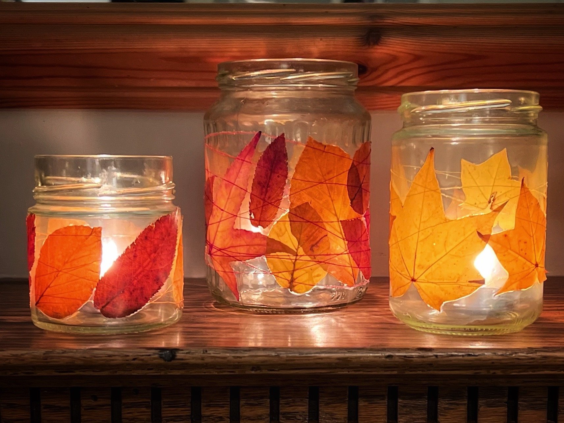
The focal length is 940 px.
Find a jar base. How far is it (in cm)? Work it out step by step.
Pixel: (107, 328)
Opposite edges: (35, 325), (179, 319)
Span in the image = √((179 - 35)² + (325 - 319)²) = 144 px
True span ≈ 7.0 cm
Depth = focal length · true span / span in the image = 940 · 7.0 / 144 = 45.7 cm
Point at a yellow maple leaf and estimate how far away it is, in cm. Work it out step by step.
Pixel: (435, 244)
Opposite edges: (431, 148), (439, 308)
Span in the image = √((439 - 431)² + (308 - 148)²) = 160 px
True span ≈ 7.7 cm
Depth = focal length · true span / span in the image = 940 · 7.7 / 160 = 45.2 cm
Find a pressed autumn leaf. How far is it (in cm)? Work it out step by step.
Pixel: (227, 216)
Opposite edges: (235, 297), (256, 133)
Span in the image = √((256 - 235)² + (297 - 133)²) = 165 px
True span ≈ 8.6 cm
Depth = focal length · true span / span in the image = 940 · 8.6 / 165 = 49.0 cm
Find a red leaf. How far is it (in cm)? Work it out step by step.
Pixel: (138, 270)
Opposite edges: (104, 315), (175, 214)
Span in the image = √((175 - 104)² + (315 - 214)²) = 123 px
True span ≈ 6.0 cm
Depth = focal length · true span / span in the image = 940 · 6.0 / 123 = 45.9 cm
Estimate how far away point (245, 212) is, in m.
0.48
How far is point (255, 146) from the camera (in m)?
0.48
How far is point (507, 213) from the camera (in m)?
0.45
